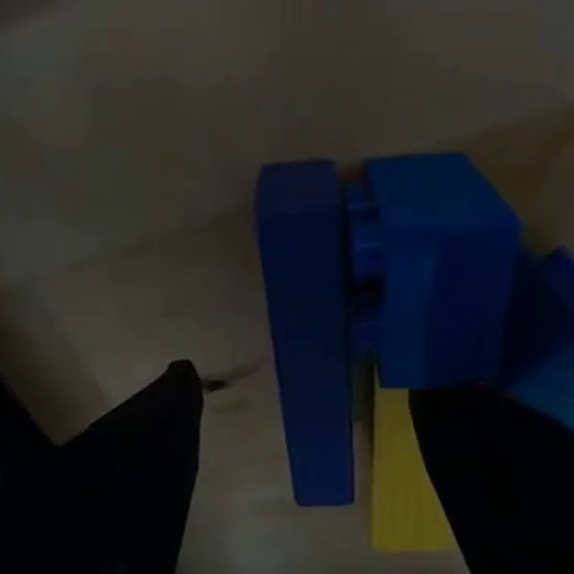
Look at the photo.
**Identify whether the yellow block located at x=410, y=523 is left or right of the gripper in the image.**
right

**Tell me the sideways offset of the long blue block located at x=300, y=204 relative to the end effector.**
0.004 m to the left

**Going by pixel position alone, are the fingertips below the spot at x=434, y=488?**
no

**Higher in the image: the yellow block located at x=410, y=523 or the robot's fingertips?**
the robot's fingertips

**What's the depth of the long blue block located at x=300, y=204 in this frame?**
0.087 m

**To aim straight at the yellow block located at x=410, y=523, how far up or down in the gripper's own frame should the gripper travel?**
0.050 m down

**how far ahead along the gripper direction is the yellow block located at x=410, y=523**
0.012 m

